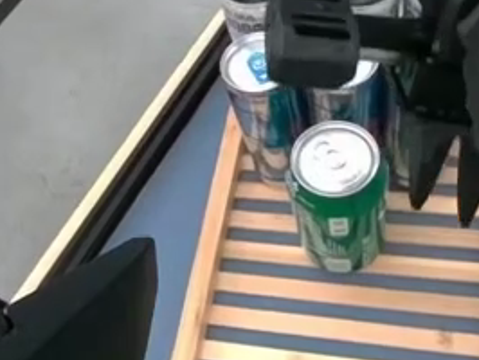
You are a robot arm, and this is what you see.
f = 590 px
Input: how wide the green can is (m)?
Output: From the image, the width of the green can is estimated at 0.061 m.
Input: how far away is the green can from the camera in this shot
I need it in m.
Output: The camera's distance to the green can comes out to 0.350 m.
